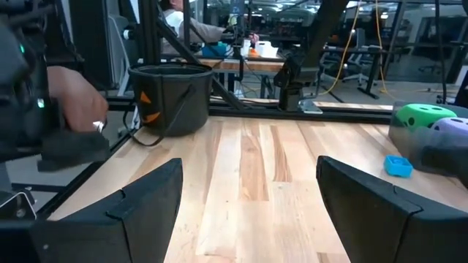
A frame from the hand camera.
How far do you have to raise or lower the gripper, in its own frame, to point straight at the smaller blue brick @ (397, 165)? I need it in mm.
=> 142 down
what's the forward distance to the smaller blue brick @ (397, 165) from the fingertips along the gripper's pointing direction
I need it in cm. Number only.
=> 25.6
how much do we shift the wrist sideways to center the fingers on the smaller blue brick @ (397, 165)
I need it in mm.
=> 268 right
